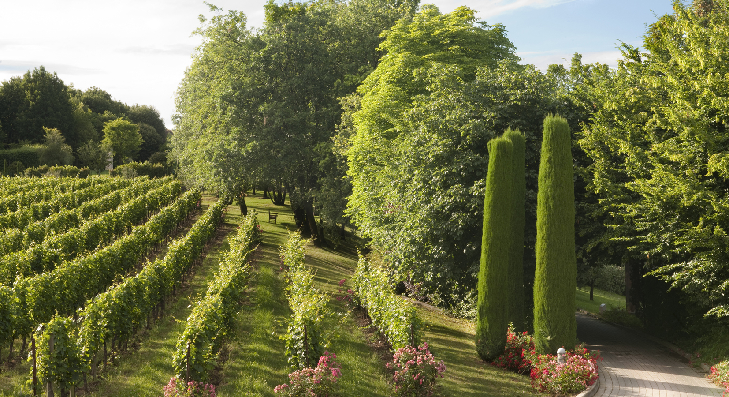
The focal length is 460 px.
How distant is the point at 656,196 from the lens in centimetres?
1209

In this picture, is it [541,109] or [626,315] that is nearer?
[541,109]

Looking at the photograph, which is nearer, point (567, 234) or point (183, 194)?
point (567, 234)

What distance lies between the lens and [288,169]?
1116 inches

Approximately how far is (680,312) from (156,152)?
72939 mm

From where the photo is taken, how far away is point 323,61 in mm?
28531

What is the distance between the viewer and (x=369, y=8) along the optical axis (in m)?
30.8

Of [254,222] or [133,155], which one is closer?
[254,222]

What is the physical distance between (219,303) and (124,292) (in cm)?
212

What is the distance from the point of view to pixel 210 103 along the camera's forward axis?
28500 millimetres

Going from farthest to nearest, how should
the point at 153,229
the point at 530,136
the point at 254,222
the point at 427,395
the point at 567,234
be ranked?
the point at 254,222 > the point at 153,229 > the point at 530,136 > the point at 567,234 > the point at 427,395

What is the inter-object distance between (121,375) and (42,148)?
57522 millimetres

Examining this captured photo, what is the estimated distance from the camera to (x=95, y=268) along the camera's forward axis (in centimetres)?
1236

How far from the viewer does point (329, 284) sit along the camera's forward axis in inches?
765

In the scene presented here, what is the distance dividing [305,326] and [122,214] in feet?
51.2

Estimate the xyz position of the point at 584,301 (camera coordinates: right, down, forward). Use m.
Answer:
(18.05, 8.46, 37.41)

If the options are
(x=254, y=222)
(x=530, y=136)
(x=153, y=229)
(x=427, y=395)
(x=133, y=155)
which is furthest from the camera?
(x=133, y=155)

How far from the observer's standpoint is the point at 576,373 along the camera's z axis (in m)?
9.83

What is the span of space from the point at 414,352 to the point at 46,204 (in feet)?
72.0

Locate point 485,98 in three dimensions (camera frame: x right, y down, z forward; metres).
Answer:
(4.07, -3.37, 15.30)

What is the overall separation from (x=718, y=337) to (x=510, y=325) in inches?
225

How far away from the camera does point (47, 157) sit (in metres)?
54.8

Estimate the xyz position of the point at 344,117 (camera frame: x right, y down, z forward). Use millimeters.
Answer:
(-1090, -4469, 25297)
